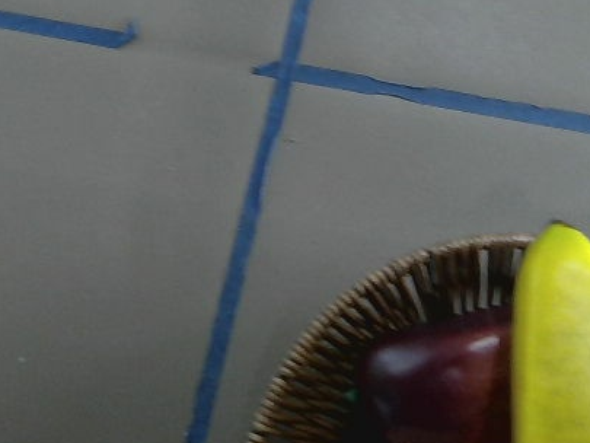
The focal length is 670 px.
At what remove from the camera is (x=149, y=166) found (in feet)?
1.16

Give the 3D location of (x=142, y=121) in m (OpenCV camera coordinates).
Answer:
(-0.082, -0.053, 0.358)

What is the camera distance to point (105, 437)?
337 millimetres

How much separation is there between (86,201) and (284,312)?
4.68 inches

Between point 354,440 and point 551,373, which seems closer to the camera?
point 551,373

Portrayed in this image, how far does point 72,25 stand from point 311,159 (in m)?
0.15

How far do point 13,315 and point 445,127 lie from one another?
0.793 ft

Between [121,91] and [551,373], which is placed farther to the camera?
[121,91]

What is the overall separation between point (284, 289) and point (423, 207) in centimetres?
8.1

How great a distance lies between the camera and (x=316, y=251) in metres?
0.34

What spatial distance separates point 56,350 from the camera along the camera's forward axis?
13.56 inches

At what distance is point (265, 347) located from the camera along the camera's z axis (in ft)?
1.11

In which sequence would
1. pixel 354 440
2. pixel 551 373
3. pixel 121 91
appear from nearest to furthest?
pixel 551 373, pixel 354 440, pixel 121 91

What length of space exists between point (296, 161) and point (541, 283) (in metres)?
0.14

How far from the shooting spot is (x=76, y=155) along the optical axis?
1.172 feet

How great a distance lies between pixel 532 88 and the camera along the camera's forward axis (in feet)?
1.14

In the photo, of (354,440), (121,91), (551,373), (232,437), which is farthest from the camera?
(121,91)

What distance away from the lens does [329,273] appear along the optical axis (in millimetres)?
341

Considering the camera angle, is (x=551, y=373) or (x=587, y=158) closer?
(x=551, y=373)

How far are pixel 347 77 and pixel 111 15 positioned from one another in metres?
0.14

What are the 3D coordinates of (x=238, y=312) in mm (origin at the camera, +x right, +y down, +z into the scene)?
(-28, 45, 341)

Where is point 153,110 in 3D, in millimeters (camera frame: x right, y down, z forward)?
(-76, -60, 358)

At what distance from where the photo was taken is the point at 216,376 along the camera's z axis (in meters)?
0.34
